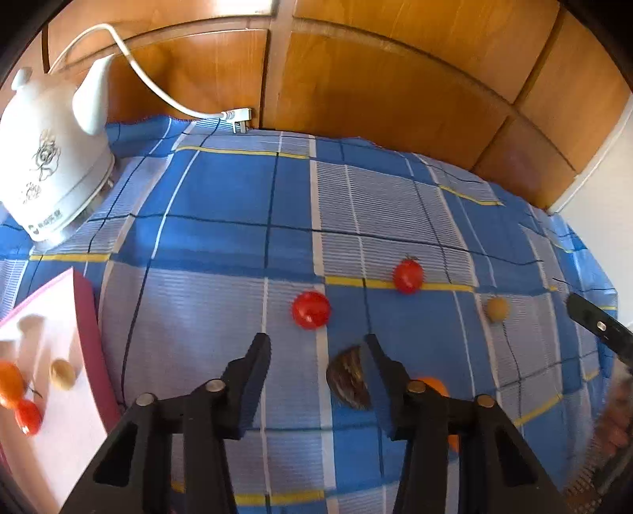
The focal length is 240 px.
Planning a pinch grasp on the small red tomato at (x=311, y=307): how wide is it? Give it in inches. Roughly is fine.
1 inch
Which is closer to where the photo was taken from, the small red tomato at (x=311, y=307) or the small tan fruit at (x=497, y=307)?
the small red tomato
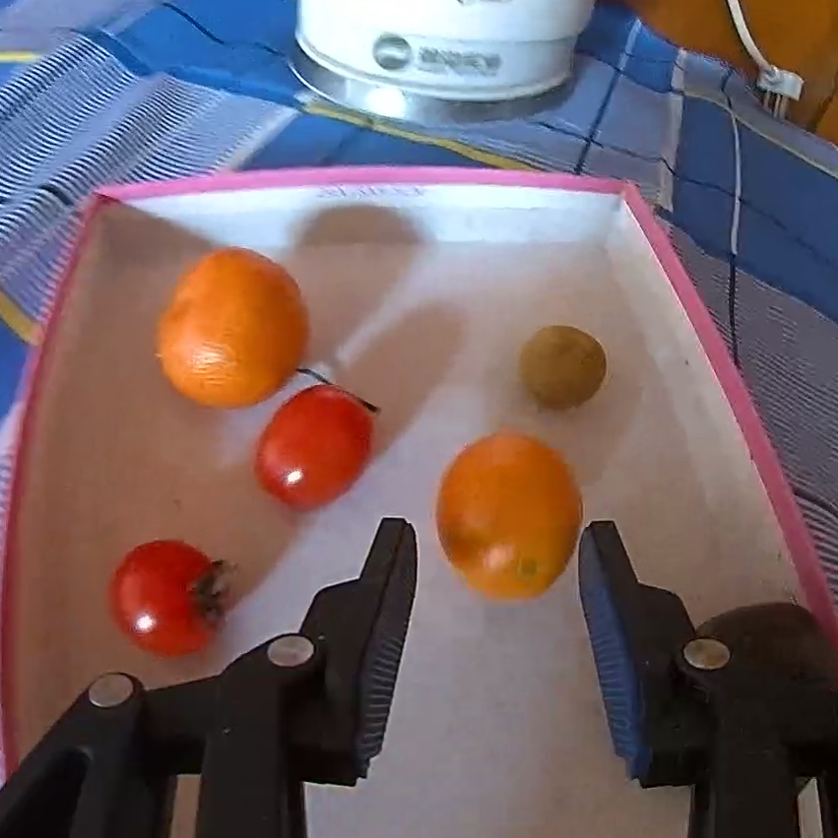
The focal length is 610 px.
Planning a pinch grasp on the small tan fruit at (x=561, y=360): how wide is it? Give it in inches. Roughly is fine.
1 inch
